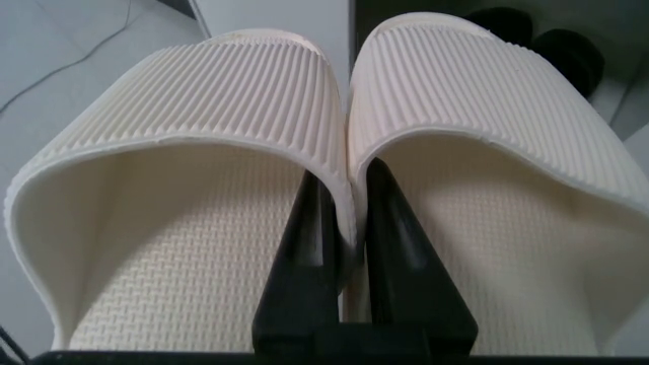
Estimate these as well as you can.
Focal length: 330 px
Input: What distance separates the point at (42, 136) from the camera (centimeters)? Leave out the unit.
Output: 105.8
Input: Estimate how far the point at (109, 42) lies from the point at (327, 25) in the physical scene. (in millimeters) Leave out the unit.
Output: 1175
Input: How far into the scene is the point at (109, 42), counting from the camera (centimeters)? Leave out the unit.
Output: 119.8
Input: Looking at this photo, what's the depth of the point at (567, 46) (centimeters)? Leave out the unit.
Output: 43.2
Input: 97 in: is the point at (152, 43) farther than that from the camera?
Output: no
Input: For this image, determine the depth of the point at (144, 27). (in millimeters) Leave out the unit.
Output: 1204
